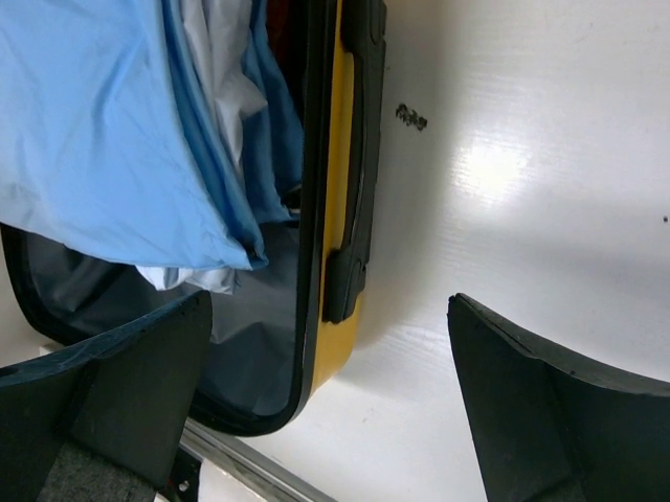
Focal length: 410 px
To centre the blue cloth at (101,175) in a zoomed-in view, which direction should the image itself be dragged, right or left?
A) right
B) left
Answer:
A
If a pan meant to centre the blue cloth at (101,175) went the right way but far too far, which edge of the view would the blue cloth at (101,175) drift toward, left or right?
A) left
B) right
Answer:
B
